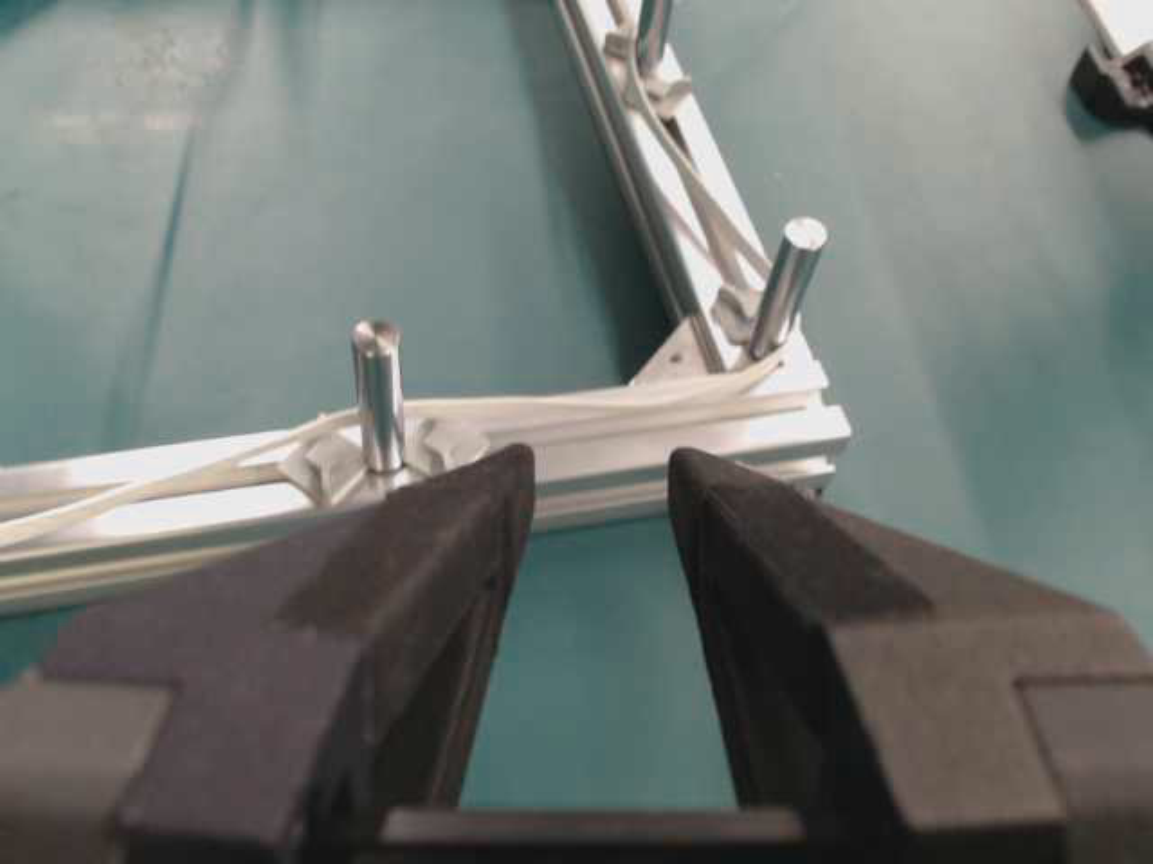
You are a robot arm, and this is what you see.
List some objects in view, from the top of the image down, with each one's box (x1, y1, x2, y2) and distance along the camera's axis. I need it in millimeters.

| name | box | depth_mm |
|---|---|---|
| silver aluminum frame | [0, 0, 850, 614] | 332 |
| metal cylindrical peg | [749, 218, 827, 360] | 318 |
| metal cylindrical peg | [351, 320, 405, 473] | 283 |

